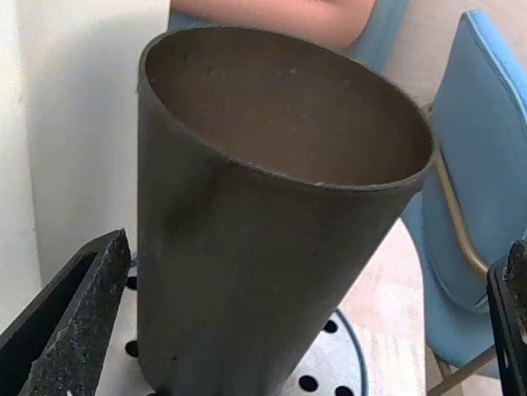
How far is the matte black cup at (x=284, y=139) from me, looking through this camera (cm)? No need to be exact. About 16 cm.
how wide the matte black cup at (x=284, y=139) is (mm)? I'd estimate 65 mm.
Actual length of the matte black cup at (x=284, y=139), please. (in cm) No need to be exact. 11 cm or so.
